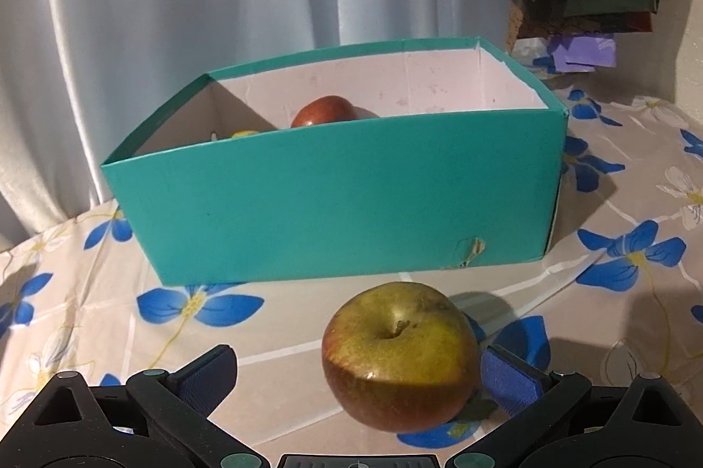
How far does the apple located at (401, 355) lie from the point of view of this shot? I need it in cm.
14.5
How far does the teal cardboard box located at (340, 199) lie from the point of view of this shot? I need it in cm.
22.0
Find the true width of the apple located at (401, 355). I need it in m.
0.064
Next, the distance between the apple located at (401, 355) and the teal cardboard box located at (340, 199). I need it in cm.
10.5
